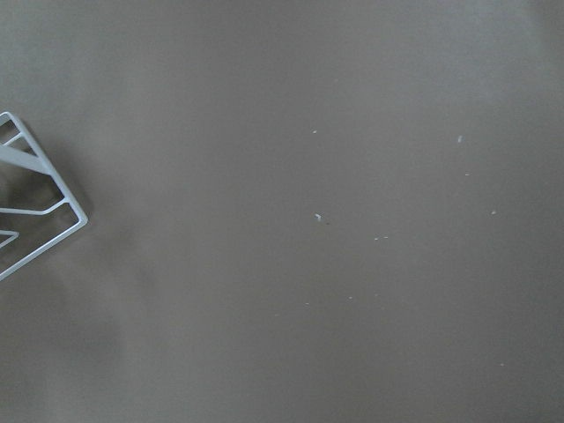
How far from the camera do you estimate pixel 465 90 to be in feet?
1.370

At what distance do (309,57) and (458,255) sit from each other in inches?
9.75

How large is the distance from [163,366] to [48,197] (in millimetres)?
197

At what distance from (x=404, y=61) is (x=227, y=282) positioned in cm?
28.5

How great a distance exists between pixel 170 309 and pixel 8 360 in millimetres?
160

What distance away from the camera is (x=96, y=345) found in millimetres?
391

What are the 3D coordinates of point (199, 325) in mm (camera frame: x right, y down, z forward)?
(-80, 107, 394)

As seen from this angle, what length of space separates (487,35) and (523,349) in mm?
319

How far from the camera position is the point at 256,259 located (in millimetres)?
400

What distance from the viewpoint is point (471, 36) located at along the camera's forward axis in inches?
16.61

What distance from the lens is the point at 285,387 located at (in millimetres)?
392

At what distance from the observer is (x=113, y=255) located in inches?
15.63

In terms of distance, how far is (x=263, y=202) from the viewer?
1.326 feet

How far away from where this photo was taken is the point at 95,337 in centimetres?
39.1

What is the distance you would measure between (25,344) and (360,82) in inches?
16.32

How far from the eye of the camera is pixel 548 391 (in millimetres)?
398

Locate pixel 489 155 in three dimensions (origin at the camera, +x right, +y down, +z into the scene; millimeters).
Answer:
(209, -59, 413)

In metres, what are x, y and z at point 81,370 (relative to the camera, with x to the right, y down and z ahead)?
(-0.191, 0.149, 0.389)

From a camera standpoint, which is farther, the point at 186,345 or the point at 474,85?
the point at 474,85
